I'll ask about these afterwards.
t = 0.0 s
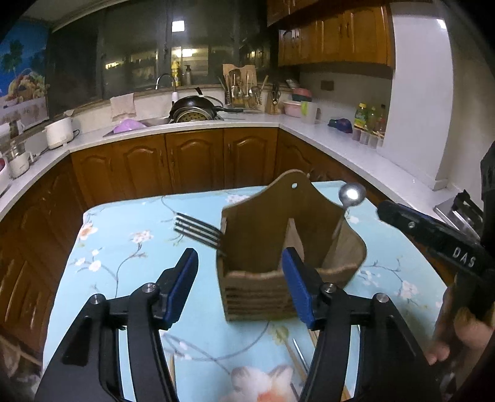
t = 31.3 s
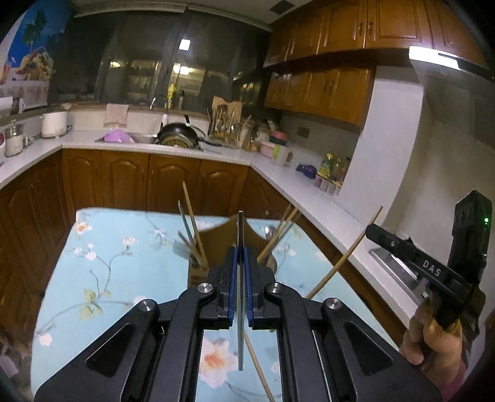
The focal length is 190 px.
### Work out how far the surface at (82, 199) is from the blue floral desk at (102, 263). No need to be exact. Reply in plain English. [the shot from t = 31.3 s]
roughly 113 cm

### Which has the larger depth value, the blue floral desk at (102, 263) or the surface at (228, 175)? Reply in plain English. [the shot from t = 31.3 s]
The farther one is the surface at (228, 175).

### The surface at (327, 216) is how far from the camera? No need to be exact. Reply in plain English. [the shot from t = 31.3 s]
The depth is 79 cm.

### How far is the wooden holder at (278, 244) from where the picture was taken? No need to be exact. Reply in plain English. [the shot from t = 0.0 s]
Looks like 22 cm.

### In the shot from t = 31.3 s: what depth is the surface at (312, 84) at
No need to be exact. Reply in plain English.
Maybe 111 cm.

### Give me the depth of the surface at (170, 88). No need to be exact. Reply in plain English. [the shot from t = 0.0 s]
Close to 129 cm.

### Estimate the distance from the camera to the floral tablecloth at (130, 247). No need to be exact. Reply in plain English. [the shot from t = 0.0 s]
Approximately 32 cm.

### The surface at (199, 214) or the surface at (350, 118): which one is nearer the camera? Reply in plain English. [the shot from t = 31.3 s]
the surface at (350, 118)

